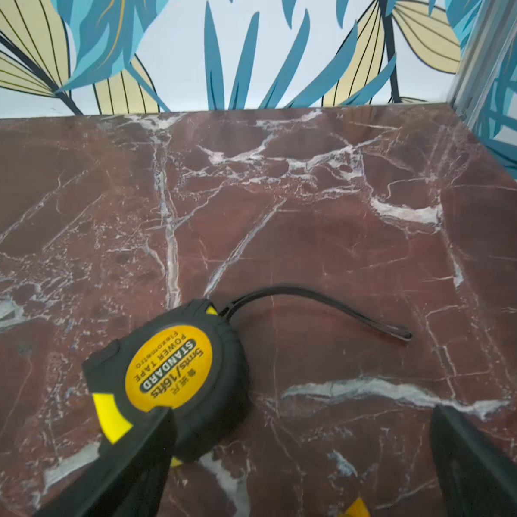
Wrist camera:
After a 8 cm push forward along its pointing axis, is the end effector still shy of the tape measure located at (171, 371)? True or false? False
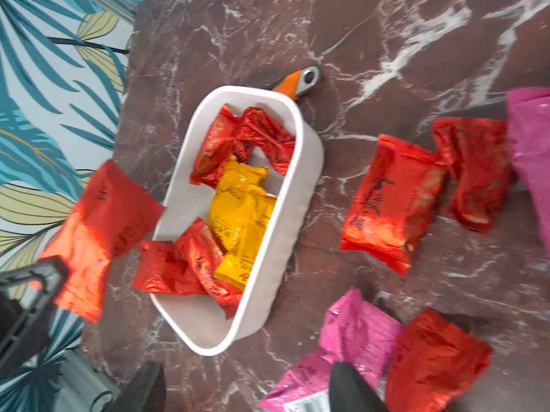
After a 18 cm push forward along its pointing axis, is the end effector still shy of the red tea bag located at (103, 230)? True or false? False
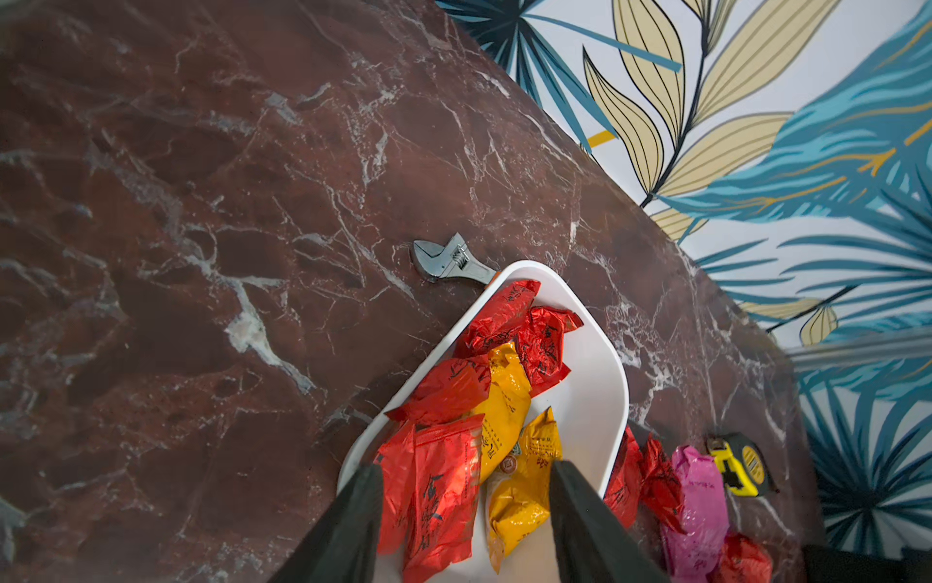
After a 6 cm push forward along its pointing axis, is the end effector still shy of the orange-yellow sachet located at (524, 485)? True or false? True
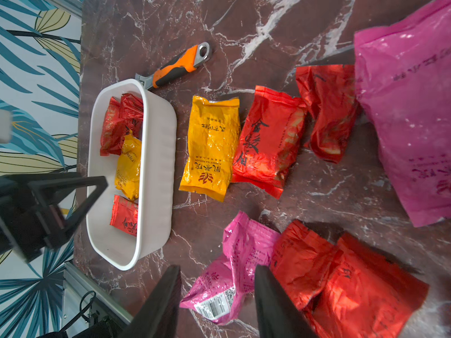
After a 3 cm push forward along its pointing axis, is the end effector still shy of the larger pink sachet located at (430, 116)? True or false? True
